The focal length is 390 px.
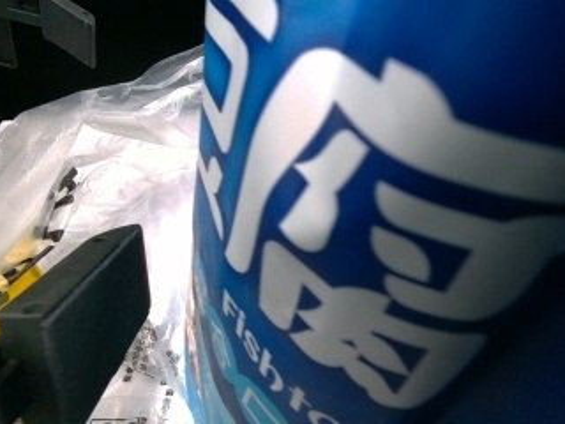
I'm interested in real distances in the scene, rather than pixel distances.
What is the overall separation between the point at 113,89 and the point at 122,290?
0.417 feet

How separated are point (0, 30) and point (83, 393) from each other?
22.5 cm

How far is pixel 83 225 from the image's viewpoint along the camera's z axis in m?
0.191

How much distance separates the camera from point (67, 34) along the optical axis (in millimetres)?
199

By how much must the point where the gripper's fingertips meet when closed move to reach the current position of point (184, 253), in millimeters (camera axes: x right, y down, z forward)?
(-62, 16, 98)

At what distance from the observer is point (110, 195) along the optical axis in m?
0.202

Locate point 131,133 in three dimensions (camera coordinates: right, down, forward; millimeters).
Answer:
(-72, -38, 183)

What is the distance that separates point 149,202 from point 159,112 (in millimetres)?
62

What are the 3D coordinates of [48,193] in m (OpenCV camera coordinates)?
(-0.105, -0.008, 0.170)

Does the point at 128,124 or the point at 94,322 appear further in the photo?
the point at 128,124

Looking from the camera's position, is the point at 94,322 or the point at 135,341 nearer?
the point at 94,322

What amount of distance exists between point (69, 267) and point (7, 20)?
207mm

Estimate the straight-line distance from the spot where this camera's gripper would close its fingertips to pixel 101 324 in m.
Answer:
0.060

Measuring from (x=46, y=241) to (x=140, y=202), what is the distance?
0.182 feet

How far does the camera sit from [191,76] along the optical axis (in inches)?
7.52

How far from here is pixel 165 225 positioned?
0.222m

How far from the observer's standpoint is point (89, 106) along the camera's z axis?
0.166 meters

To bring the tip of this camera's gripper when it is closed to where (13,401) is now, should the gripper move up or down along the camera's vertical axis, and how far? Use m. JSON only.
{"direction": "down", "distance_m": 0.021}

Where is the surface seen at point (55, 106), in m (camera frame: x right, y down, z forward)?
(-0.091, -0.042, 0.153)

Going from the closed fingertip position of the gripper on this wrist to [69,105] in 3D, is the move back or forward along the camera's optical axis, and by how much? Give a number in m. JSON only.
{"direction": "forward", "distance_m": 0.047}

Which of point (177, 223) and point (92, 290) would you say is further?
point (177, 223)

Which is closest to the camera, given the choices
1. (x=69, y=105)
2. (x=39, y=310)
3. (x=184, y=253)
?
(x=39, y=310)

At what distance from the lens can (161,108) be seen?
0.185 m

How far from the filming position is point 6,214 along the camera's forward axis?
5.43 inches

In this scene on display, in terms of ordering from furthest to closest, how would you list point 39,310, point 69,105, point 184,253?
point 184,253 > point 69,105 > point 39,310

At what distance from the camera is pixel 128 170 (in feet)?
0.662
